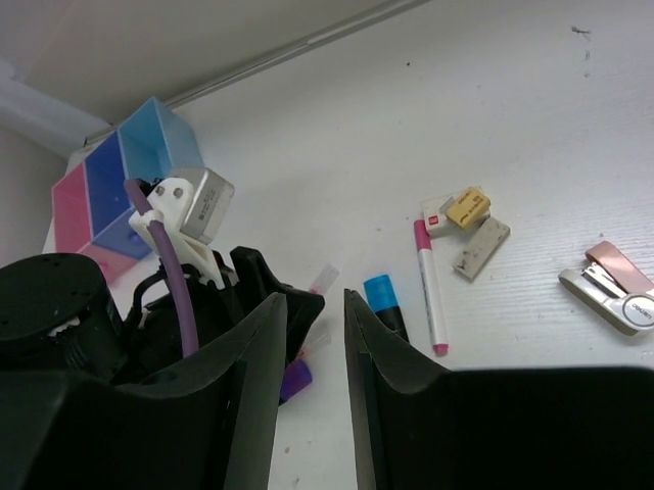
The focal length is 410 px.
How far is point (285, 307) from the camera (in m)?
0.139
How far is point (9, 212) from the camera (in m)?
0.742
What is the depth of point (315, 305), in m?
0.349
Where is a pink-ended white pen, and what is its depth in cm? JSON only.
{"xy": [423, 242], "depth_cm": 36.9}
